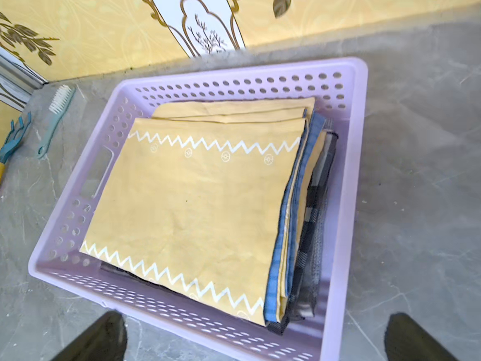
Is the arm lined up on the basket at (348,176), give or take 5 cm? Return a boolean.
False
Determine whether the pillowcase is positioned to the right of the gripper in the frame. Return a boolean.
False
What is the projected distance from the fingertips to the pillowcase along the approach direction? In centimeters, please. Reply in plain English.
18 cm or so.
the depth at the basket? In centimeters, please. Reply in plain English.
Around 23 cm.
